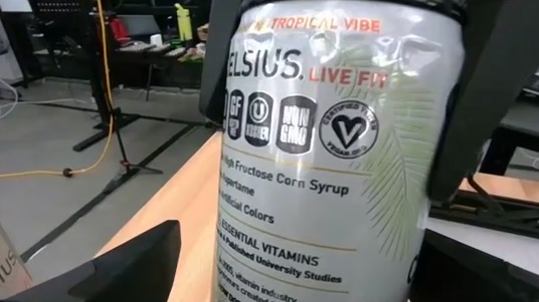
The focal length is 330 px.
how far left or right do the fingers have to go to be in line with the can at pixel (344, 67)
Use a full sentence. -> The horizontal offset in the image from the tool tip to the can at pixel (344, 67) is 0.7 cm right.
